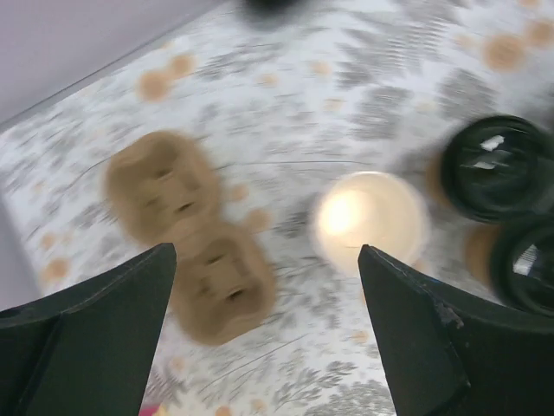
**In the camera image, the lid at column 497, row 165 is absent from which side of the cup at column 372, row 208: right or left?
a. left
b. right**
a

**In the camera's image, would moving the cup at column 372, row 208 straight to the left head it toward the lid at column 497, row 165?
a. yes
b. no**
b

